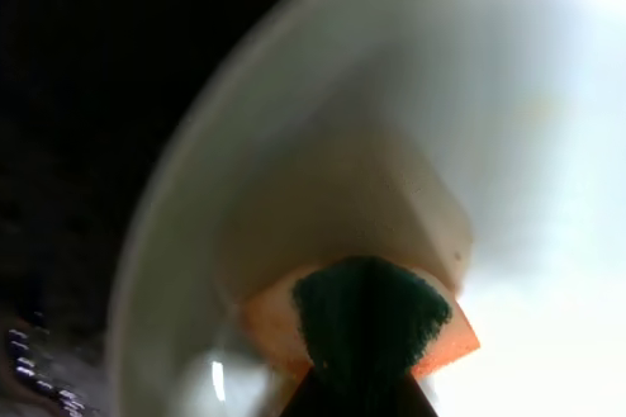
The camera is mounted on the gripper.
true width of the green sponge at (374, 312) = 3 cm
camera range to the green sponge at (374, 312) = 9 cm
